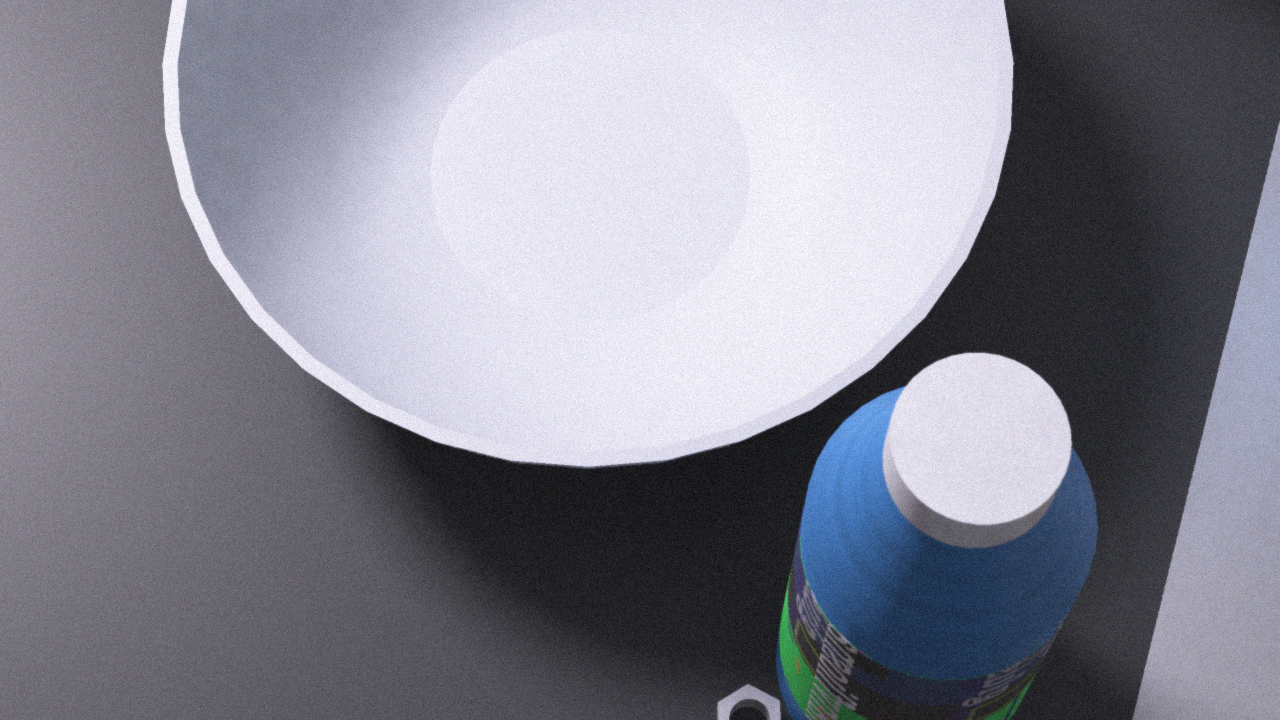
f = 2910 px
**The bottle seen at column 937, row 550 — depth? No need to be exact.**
49 centimeters

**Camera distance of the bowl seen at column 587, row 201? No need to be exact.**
65 centimeters

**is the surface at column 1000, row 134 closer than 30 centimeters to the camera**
Nope

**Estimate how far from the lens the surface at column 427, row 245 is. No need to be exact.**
64 centimeters

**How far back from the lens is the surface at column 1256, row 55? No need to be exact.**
66 centimeters

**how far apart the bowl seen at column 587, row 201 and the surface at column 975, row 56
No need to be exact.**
9 centimeters

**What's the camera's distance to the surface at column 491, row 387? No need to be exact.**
62 centimeters

